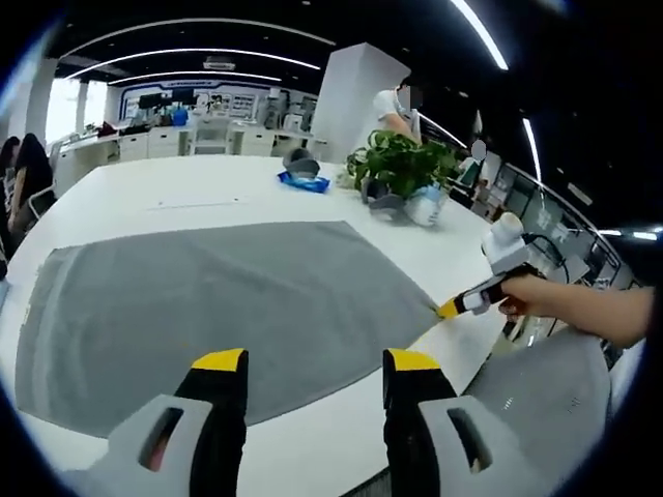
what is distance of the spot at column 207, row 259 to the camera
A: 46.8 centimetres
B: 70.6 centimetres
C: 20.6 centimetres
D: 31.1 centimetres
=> D: 31.1 centimetres
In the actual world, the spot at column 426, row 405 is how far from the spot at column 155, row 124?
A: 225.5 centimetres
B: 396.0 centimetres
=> B: 396.0 centimetres
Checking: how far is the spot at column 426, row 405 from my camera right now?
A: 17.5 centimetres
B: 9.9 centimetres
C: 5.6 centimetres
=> C: 5.6 centimetres
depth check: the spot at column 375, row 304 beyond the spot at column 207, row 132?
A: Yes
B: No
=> B: No
